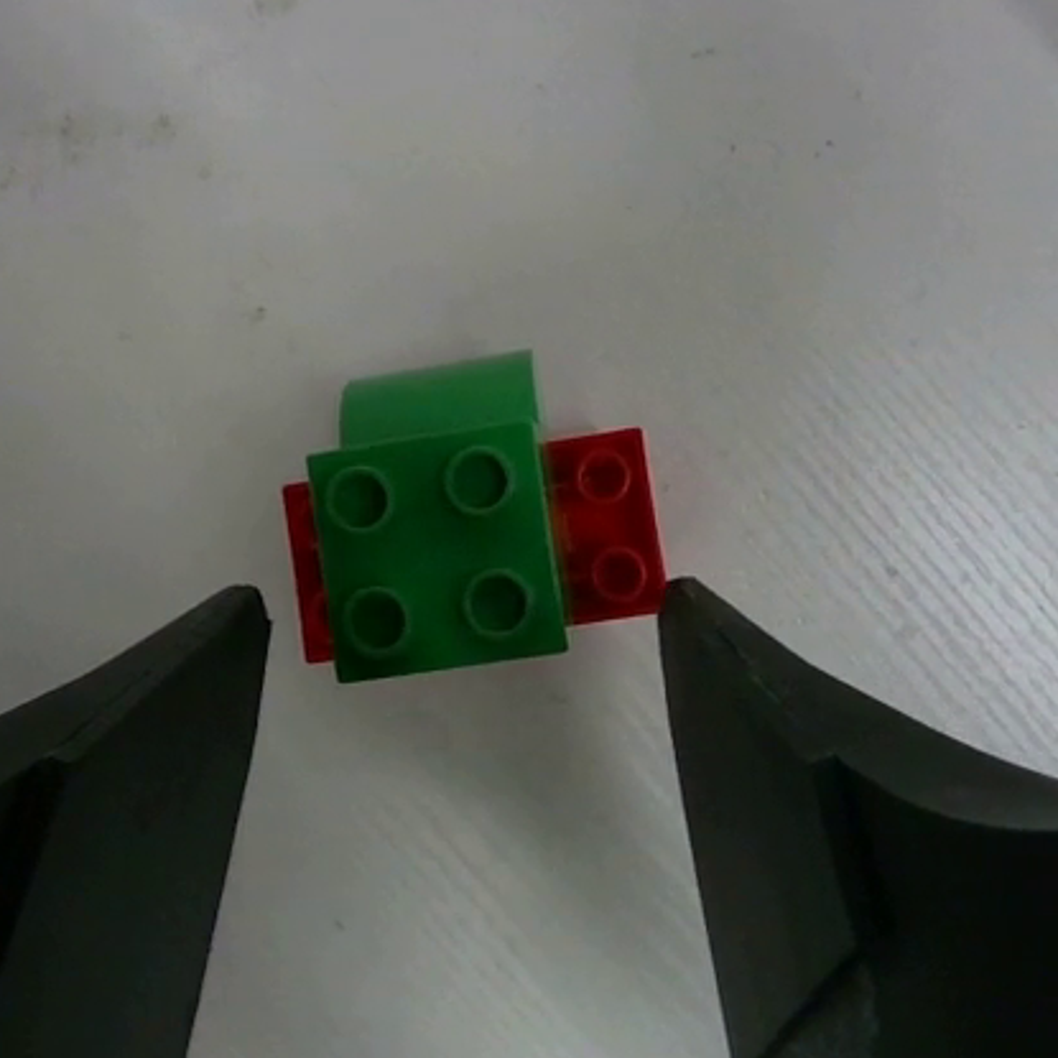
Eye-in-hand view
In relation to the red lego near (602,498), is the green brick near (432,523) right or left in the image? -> Left.
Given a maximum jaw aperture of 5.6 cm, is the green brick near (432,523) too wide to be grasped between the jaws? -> Nope.
